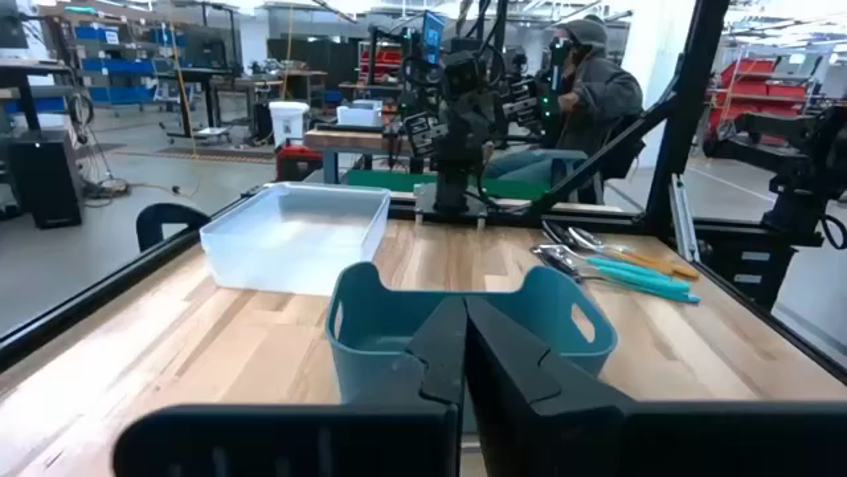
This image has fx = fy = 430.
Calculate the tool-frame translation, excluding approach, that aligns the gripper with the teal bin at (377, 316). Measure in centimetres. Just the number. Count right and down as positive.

[-5.7, 14.9]

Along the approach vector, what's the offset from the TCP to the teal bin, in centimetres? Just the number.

26.2

